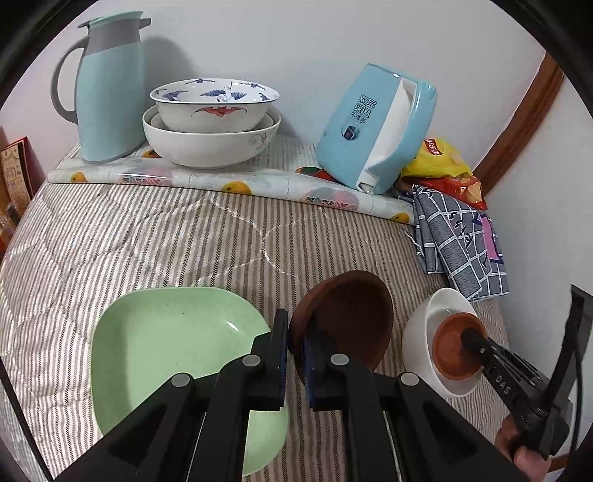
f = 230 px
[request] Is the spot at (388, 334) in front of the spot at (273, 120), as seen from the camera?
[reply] yes
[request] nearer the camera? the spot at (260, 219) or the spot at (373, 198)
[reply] spot at (260, 219)
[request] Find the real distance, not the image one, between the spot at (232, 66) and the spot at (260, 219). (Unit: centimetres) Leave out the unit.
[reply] 28.4
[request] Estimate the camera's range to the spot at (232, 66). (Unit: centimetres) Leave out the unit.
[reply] 27.2
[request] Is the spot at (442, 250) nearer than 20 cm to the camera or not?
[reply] no
